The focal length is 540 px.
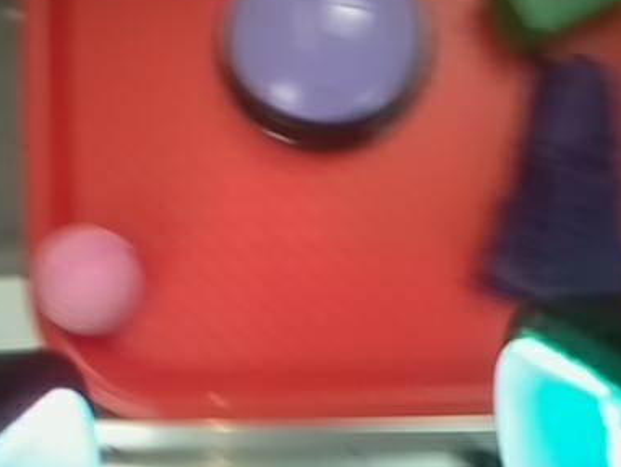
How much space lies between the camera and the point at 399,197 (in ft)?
0.75

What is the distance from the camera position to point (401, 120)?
227mm

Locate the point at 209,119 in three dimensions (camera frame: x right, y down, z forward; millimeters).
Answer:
(-44, -50, 232)

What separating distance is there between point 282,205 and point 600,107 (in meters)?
0.14

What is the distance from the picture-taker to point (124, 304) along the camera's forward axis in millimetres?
210

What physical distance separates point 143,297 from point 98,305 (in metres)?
0.03

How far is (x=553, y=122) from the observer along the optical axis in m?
0.21

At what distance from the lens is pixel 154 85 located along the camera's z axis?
0.763 ft

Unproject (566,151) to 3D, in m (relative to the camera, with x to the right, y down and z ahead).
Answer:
(0.101, -0.032, 0.207)

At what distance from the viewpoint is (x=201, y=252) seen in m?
0.23

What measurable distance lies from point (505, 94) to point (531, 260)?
0.233 feet

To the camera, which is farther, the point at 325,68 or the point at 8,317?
the point at 8,317

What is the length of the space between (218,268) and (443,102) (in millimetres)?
120

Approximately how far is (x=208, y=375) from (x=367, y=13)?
161mm

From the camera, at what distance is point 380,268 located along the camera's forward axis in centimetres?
22.9

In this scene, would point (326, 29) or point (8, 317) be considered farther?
point (8, 317)

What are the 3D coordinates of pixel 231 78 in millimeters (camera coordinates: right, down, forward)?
(-32, -63, 213)

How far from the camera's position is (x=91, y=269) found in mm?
199

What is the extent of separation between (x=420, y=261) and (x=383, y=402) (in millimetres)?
60

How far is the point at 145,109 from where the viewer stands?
0.765 feet
